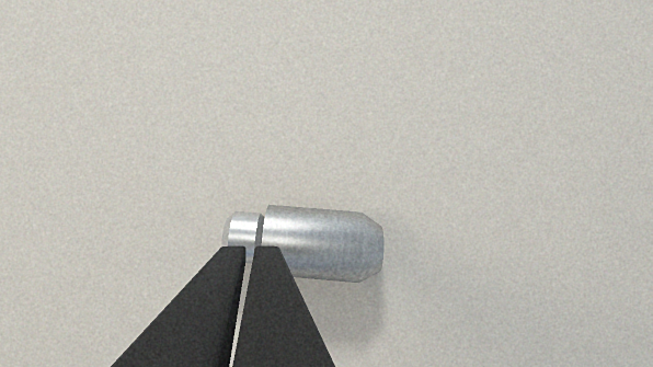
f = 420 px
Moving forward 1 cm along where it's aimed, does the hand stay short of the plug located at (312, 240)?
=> yes
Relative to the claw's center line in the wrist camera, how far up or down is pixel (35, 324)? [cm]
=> 4.9 cm down
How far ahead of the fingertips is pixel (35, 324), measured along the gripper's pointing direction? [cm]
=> approx. 3.5 cm
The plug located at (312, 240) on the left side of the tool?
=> no
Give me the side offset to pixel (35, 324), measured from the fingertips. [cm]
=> 8.2 cm left
